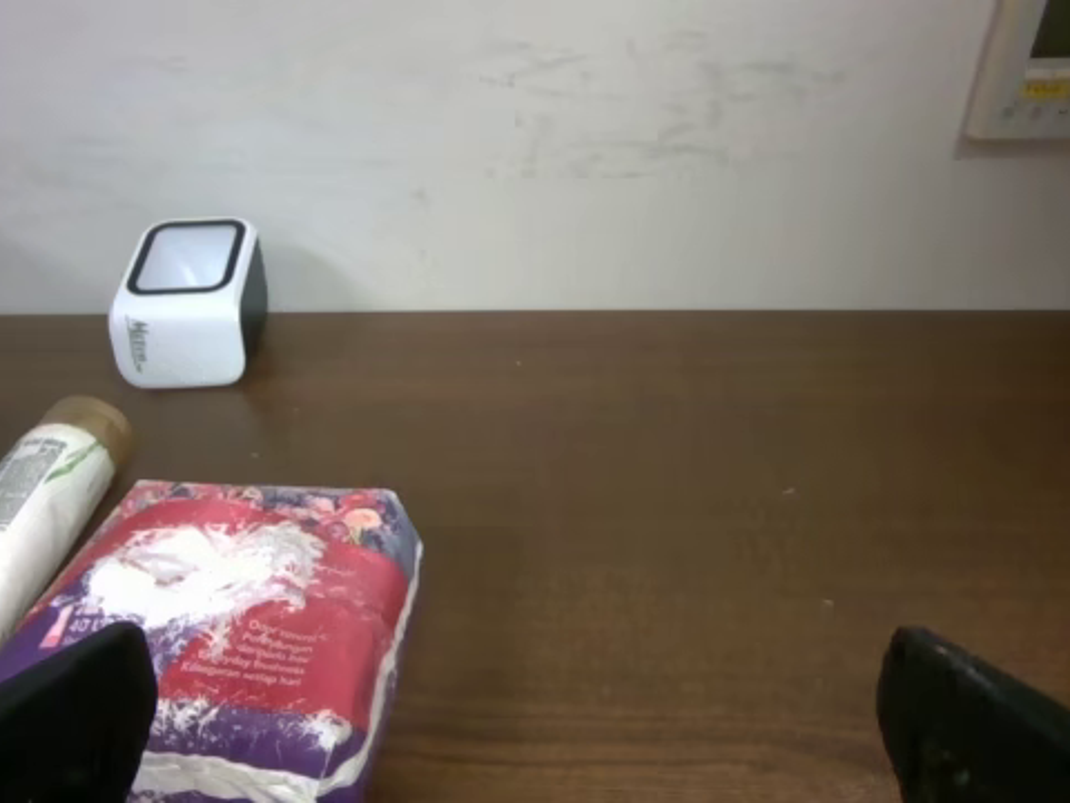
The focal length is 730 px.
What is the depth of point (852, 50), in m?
0.524
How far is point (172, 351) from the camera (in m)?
0.501
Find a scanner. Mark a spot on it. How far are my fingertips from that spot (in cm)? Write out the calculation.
Where the fingertips would meet: pixel (507, 664), depth ≈ 9.5 cm
Scanner: pixel (186, 302), depth ≈ 49.5 cm
Ahead = object depth - fingertip depth = 49.5 - 9.5 = 40.0 cm
Right of the fingertips ≈ -22.1 cm
Down from the fingertips ≈ -10.1 cm
Distance = √(ahead² + right² + down²) = √(40.0² + (-22.1)² + (-10.1)²) = 46.8 cm
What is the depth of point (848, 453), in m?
0.433
